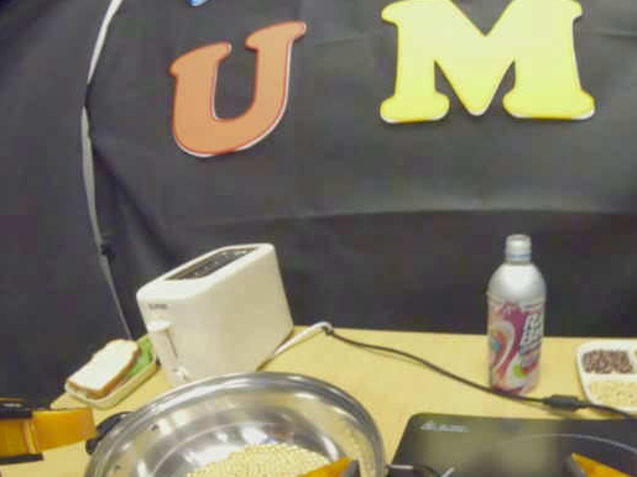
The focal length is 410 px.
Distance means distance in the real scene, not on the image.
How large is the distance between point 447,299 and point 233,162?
51.7 cm

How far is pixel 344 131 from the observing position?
2.333ft

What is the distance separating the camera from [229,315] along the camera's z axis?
1.660ft

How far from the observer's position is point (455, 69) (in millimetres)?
622

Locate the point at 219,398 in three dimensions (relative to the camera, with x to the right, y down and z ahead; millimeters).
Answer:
(-115, 178, 381)

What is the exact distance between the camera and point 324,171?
28.91 inches

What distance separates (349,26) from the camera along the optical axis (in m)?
0.684

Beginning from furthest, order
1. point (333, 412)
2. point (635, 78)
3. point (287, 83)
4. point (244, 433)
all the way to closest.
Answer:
point (287, 83) → point (635, 78) → point (244, 433) → point (333, 412)

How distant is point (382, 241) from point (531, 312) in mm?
370

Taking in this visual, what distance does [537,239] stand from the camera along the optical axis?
1.944 ft

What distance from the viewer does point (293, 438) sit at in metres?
0.347

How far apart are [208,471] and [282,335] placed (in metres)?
0.314

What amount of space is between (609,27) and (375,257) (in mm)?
663

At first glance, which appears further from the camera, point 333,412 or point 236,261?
point 236,261

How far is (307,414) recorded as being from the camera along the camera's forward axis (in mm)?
345

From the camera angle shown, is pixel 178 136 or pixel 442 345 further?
pixel 178 136

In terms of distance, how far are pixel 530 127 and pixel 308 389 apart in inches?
22.13

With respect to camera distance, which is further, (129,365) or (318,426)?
(129,365)

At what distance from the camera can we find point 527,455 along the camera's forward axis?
0.236 metres

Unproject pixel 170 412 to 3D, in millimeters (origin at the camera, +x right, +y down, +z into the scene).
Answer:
(-172, 189, 366)

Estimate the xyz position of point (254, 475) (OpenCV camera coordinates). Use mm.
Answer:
(-80, 239, 312)

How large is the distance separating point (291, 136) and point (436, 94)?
0.275m

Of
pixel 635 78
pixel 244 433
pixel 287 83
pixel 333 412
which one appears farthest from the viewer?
pixel 287 83
